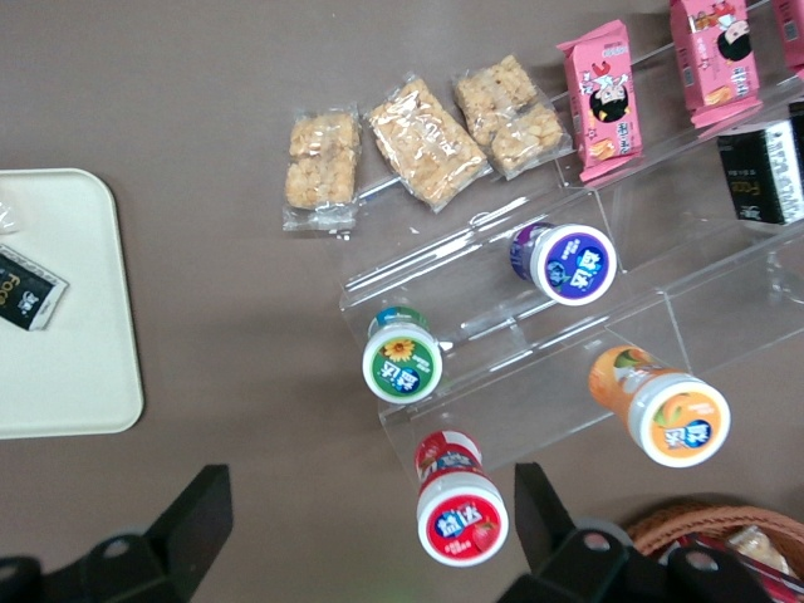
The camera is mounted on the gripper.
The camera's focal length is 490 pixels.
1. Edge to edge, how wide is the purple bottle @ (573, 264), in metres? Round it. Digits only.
0.05
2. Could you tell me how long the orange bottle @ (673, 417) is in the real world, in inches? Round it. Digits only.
4
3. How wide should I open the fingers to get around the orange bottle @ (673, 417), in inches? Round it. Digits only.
2
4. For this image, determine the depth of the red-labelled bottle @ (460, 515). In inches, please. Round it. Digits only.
11
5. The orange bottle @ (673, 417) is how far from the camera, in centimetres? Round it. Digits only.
28
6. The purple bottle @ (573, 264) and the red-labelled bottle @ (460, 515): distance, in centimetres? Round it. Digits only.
18
